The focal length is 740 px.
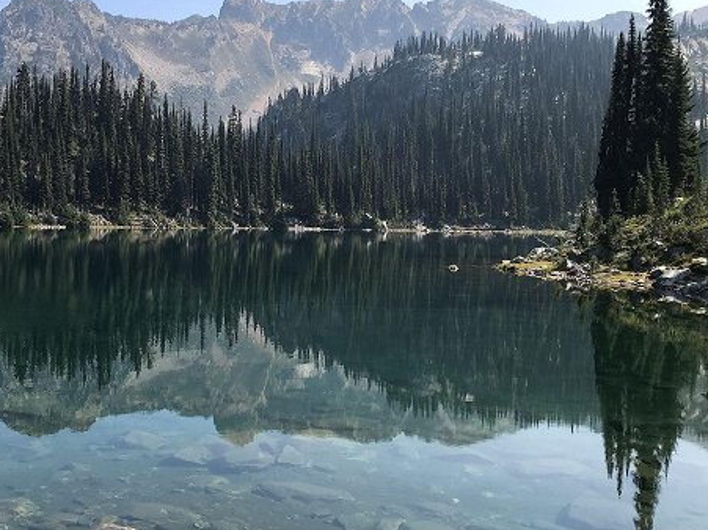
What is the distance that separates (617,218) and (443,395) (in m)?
52.8

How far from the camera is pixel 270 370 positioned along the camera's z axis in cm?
3644

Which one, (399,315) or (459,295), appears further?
(459,295)

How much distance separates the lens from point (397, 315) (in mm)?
55961

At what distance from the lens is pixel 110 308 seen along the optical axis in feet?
185

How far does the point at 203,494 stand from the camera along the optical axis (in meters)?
20.6

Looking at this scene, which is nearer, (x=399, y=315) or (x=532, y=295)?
(x=399, y=315)

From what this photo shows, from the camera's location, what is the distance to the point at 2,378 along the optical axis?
32416 mm

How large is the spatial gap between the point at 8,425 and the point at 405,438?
48.0ft

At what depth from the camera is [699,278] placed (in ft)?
202

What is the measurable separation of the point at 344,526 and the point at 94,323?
34602 millimetres

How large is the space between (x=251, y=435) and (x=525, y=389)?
13.7 metres

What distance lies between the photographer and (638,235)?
75334 millimetres

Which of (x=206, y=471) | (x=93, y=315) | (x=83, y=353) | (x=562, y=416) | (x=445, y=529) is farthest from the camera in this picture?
(x=93, y=315)

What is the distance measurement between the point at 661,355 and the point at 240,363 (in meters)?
21.8

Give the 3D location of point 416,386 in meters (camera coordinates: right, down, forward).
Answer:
(2.75, 5.46, 33.68)

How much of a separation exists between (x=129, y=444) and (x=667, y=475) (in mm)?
17229

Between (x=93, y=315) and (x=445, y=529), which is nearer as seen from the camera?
(x=445, y=529)

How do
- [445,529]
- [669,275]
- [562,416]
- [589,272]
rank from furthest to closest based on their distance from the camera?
[589,272]
[669,275]
[562,416]
[445,529]

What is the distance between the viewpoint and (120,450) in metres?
24.4

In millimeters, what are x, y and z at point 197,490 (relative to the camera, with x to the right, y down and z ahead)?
(-4500, 6447, 20890)

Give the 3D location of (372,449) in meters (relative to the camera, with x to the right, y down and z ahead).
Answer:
(0.61, 6.36, 25.77)

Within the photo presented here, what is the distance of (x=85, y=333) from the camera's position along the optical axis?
45.1m
